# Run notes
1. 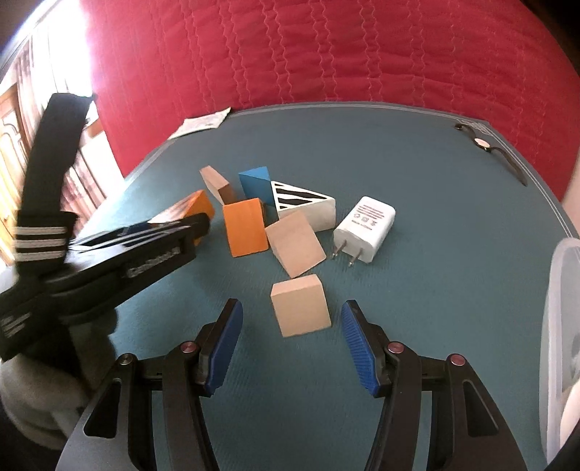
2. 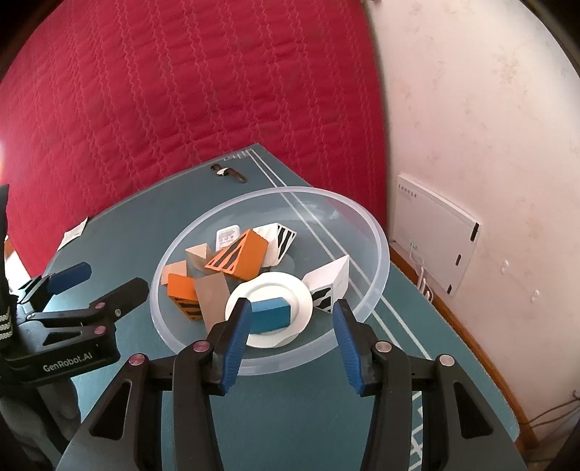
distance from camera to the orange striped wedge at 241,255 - 182mm.
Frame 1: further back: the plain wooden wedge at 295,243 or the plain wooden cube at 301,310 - The plain wooden wedge.
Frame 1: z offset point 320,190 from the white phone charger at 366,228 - 69mm.
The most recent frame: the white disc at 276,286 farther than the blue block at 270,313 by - 38mm.
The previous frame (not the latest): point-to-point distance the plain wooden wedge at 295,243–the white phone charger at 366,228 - 49mm.
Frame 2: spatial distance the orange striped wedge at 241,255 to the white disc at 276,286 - 38mm.
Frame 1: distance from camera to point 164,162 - 349mm.
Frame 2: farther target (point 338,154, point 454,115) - Point 338,154.
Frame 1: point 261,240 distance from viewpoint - 170mm.
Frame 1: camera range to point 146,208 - 255mm.
